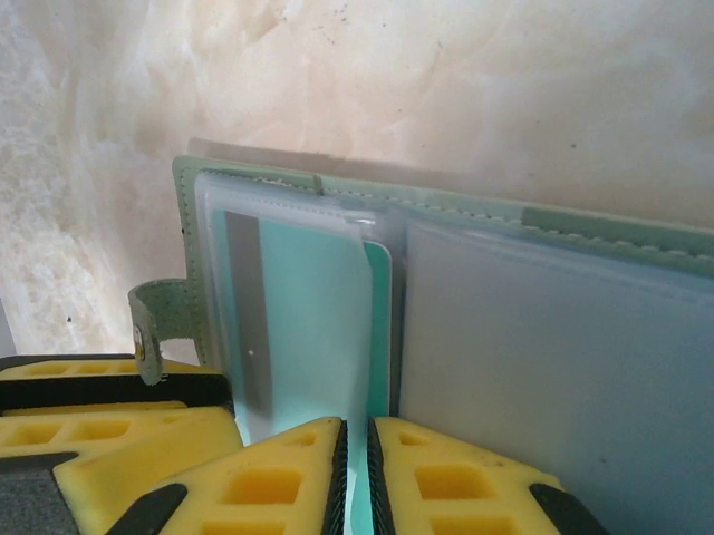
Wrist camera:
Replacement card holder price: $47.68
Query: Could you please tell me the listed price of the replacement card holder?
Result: It is $47.68.
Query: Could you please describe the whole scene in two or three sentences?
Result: An open pale green card holder with clear plastic sleeves lies on a light, marbled surface. A teal card with a grey stripe sits in one of the sleeves. Yellow and black gripper jaws reach in from the bottom of the view.
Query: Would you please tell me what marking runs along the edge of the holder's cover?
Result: A line of stitching runs along the edge.
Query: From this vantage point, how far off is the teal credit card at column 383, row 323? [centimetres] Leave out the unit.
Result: 8.7
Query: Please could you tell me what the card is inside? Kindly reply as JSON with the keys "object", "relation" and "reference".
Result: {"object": "card", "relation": "in", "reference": "clear plastic sleeve"}
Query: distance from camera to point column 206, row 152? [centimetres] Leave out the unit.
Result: 12.6
